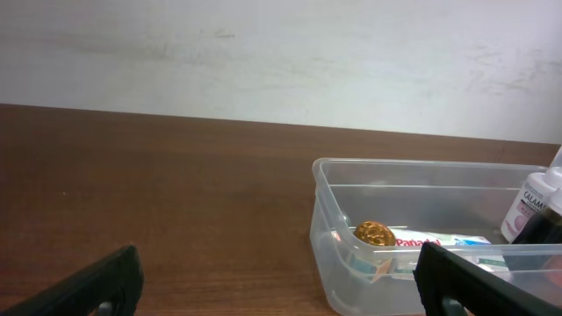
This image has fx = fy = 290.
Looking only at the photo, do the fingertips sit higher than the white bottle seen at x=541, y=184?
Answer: No
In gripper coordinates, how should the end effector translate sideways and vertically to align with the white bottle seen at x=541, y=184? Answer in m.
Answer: Right 0.29 m / down 0.09 m
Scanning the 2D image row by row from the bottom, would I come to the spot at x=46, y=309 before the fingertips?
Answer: Yes
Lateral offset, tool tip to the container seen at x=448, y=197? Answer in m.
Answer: Right 0.21 m
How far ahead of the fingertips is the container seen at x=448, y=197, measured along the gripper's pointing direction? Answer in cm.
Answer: 24 cm
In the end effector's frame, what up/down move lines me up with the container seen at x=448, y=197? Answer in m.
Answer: Down 0.13 m
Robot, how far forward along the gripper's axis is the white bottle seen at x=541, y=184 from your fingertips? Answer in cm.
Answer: 20 cm
